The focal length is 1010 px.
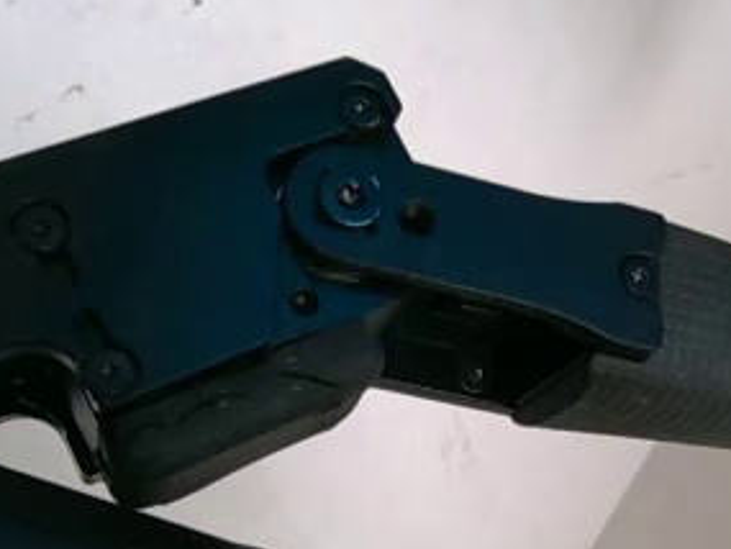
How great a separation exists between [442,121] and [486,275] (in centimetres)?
34.3

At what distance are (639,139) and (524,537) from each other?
0.852 feet

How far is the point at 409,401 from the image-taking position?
47.6cm

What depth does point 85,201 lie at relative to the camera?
0.280 ft

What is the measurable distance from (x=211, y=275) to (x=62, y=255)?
1.2cm

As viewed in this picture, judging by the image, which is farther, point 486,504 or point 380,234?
point 486,504

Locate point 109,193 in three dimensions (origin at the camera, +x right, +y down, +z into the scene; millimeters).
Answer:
(-21, -6, 86)

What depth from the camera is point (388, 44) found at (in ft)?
1.286

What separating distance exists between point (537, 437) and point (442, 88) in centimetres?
26.4

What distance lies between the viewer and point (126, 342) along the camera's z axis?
0.083m

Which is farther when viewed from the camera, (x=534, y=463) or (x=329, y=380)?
(x=534, y=463)

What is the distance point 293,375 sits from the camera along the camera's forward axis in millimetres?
91

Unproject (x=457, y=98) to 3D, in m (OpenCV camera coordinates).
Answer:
(0.040, -0.073, 0.436)

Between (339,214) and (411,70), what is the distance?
0.323 meters

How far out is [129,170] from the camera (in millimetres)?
88

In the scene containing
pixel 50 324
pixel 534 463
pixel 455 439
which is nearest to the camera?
pixel 50 324

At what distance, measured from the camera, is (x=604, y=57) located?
1.744 feet

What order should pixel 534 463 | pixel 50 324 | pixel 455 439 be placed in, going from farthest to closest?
pixel 534 463 > pixel 455 439 > pixel 50 324

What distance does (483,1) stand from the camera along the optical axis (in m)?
0.433

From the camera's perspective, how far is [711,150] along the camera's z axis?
687 millimetres

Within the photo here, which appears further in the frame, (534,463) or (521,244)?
(534,463)

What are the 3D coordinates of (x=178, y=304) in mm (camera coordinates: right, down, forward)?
(-16, 3, 86)
